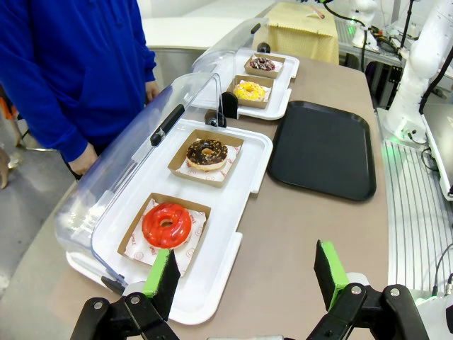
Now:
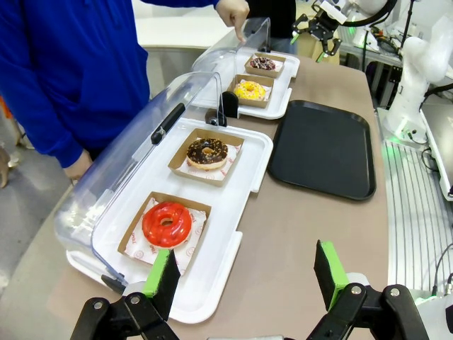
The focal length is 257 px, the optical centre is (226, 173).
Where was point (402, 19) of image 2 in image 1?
[401, 19]
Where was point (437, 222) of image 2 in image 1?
[437, 222]
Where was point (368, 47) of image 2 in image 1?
[367, 47]
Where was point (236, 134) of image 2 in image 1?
[236, 135]
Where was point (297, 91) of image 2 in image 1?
[297, 91]
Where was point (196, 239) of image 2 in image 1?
[196, 240]
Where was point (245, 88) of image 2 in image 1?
[245, 88]
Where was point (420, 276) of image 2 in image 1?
[421, 276]
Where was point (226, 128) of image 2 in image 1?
[225, 129]
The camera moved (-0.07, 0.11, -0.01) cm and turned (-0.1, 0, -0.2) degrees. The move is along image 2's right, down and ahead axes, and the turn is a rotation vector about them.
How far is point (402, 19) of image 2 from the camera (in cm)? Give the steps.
In image 1: (401, 19)
Lens distortion: too large to triangulate
Estimated depth: about 171.0 cm
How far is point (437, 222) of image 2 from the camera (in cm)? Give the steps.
In image 1: (437, 222)
Lens distortion: too large to triangulate
Estimated depth: about 61.3 cm
